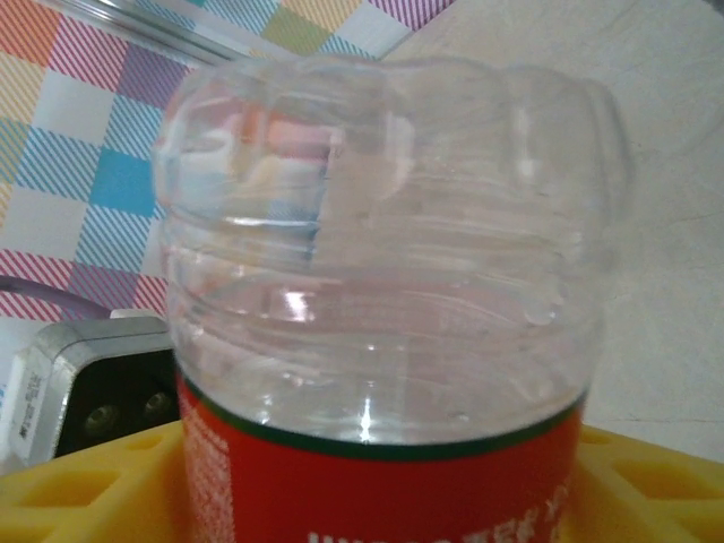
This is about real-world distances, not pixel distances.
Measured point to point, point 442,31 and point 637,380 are 46.6 cm apart.
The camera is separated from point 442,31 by 55.3 cm.
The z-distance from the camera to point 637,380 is 28.0 cm.
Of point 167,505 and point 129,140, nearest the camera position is point 167,505.
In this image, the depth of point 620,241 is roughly 30.8 cm.
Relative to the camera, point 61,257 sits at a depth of 61.3 cm.
